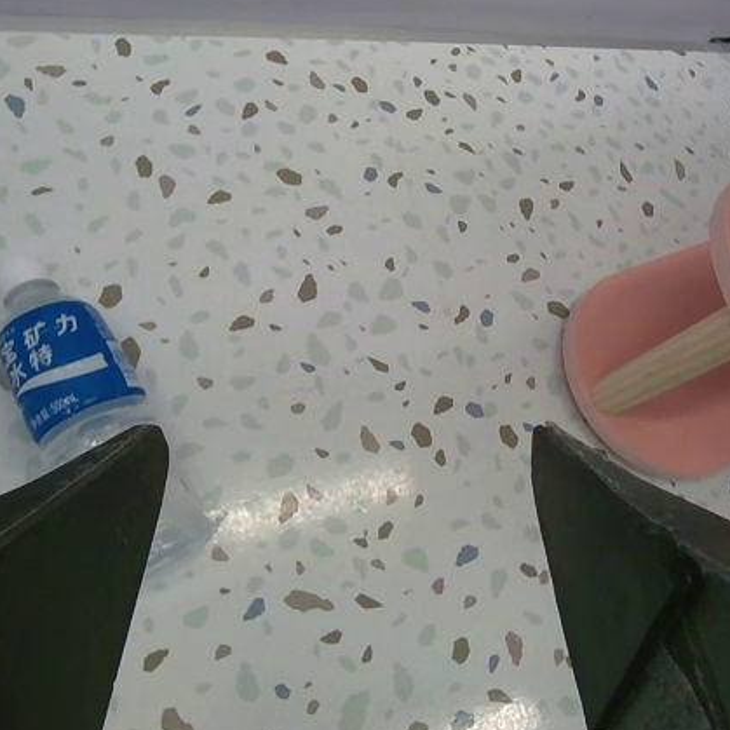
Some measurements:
Compared with the fingertips, the blue-labelled bottle at (77, 387) sits off to the side by 0.161 m to the left.
Measured along the approach axis, the fingertips are short of the blue-labelled bottle at (77, 387) by 0.146 m.
